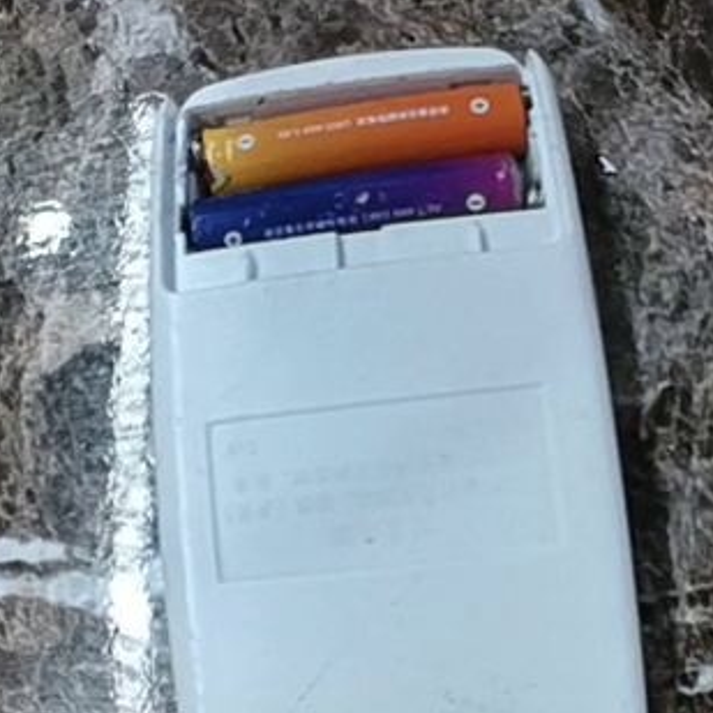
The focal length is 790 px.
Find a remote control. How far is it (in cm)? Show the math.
Location: (407, 594)
Opposite edges: (164, 566), (625, 518)
Size in the image = √((625 − 164)² + (566 − 518)²) = 463 px
Physical size ≈ 5.2 cm
Depth = focal length × physical size ÷ size in the image = 790 × 5.2 ÷ 463 = 8.9 cm
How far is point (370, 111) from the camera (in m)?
0.10
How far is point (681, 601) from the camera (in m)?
0.10
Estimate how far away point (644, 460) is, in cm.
10.3
